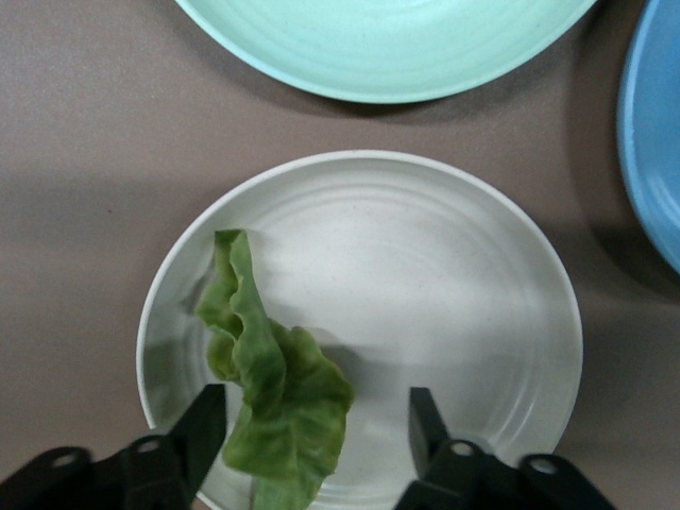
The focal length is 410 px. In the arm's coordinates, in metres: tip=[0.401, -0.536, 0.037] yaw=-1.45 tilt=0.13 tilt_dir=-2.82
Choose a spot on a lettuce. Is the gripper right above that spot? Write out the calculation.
Lettuce: at (271, 394)
Spot straight below the gripper: (317, 415)
Error right in the picture: about -0.016 m
Error up in the picture: about 0.014 m
Picture right, in the arm's axes = (cos(yaw), sin(yaw)) = (cos(-1.45), sin(-1.45)) = (0.121, -0.993)
Picture up, in the arm's axes = (-sin(yaw), cos(yaw)) = (0.993, 0.121)
Move = error right * picture right + error up * picture up = -0.016 * (0.121, -0.993) + 0.014 * (0.993, 0.121) = (0.012, 0.018) m
Goal = tip + move = (0.401, -0.536) + (0.012, 0.018) = (0.413, -0.518) m
Distance to move = sqrt(0.012^2 + 0.018^2) = 0.022 m
Lined up (within 0.02 m)? 0.022 >= 0.02, so no
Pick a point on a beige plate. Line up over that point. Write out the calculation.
Beige plate: at (446, 276)
Spot straight below the gripper: (317, 415)
Error right in the picture: about 0.061 m
Error up in the picture: about 0.047 m
Picture right, in the arm's axes = (cos(yaw), sin(yaw)) = (cos(-1.45), sin(-1.45)) = (0.121, -0.993)
Picture up, in the arm's axes = (-sin(yaw), cos(yaw)) = (0.993, 0.121)
Move = error right * picture right + error up * picture up = 0.061 * (0.121, -0.993) + 0.047 * (0.993, 0.121) = (0.054, -0.055) m
Goal = tip + move = (0.401, -0.536) + (0.054, -0.055) = (0.455, -0.591) m
Distance to move = sqrt(0.054^2 + (-0.055)^2) = 0.077 m
Lined up before moving (within 0.02 m)? 0.077 >= 0.02, so no
